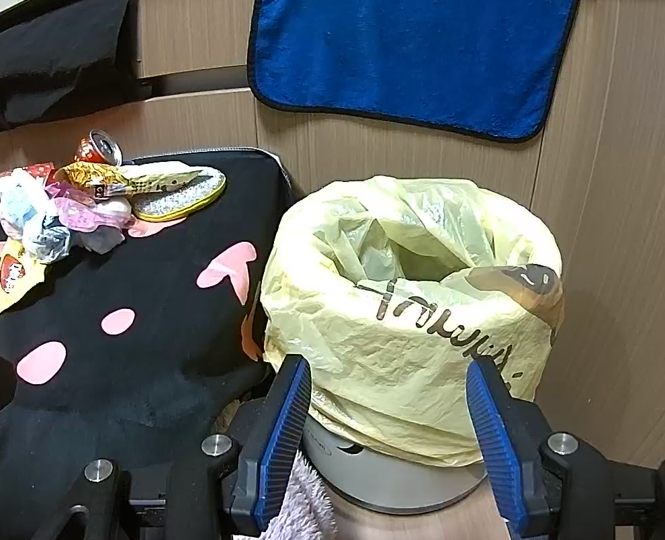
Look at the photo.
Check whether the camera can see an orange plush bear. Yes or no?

no

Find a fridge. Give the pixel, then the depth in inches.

This photo doesn't show any fridge.

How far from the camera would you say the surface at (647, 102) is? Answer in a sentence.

The surface at (647, 102) has a depth from the camera of 11.6 inches.

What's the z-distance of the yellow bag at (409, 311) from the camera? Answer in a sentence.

The yellow bag at (409, 311) is at a depth of 9.6 inches.

